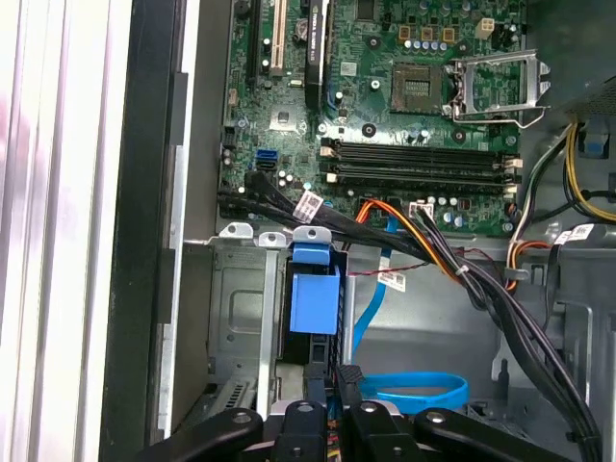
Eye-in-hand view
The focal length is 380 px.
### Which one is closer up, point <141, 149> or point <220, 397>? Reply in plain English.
Between point <141, 149> and point <220, 397>, the one more in the foreground is point <141, 149>.

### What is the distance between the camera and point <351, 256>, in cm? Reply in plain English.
The depth of point <351, 256> is 32.2 centimetres.

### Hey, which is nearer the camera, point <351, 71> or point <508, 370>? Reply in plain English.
Of the two, point <351, 71> and point <508, 370>, the one nearest the camera is point <508, 370>.

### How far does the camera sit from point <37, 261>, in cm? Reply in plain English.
The distance from the camera to point <37, 261> is 33.3 centimetres.

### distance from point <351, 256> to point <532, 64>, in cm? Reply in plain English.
Measured point to point, point <351, 256> and point <532, 64> are 20.5 centimetres apart.

